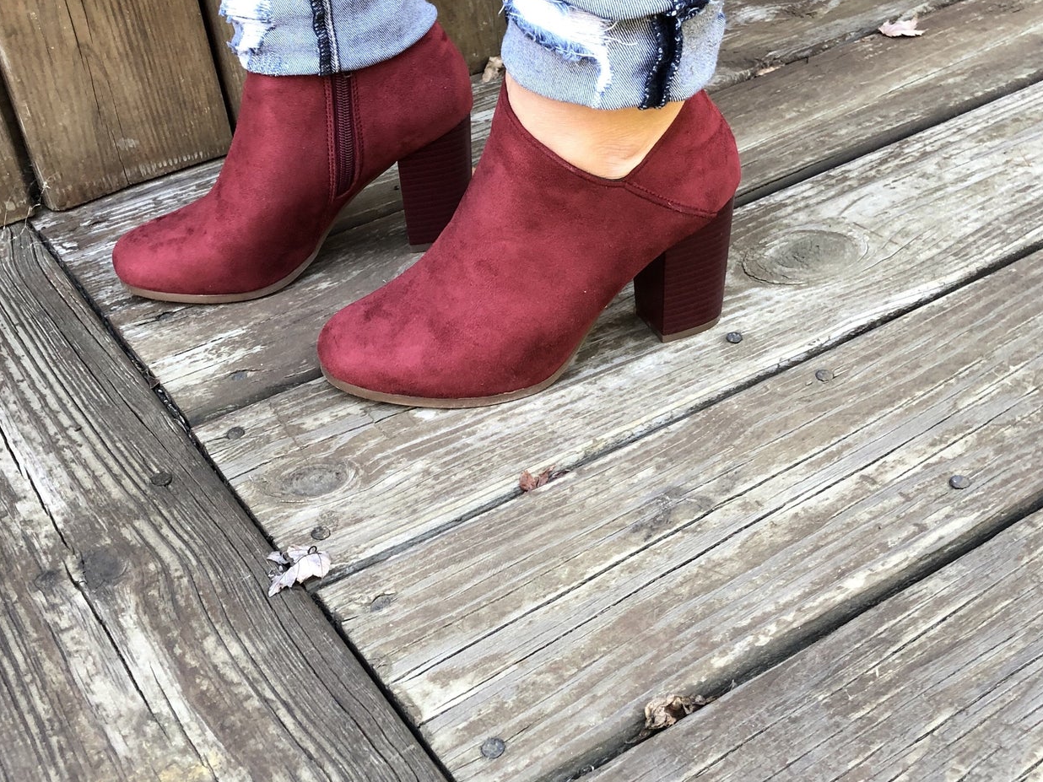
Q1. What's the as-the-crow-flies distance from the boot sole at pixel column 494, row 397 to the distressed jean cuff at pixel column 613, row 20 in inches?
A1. 9.2 inches.

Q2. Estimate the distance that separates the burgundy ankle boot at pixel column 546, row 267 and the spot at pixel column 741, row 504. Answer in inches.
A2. 6.6 inches.

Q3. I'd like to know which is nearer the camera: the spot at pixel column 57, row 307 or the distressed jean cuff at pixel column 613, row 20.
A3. The distressed jean cuff at pixel column 613, row 20.

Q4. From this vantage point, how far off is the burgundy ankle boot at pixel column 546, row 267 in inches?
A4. 37.9 inches.

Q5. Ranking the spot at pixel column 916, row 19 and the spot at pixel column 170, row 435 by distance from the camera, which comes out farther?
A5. The spot at pixel column 916, row 19.

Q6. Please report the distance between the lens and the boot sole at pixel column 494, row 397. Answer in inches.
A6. 39.1 inches.

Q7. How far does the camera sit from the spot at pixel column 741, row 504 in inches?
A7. 35.7 inches.

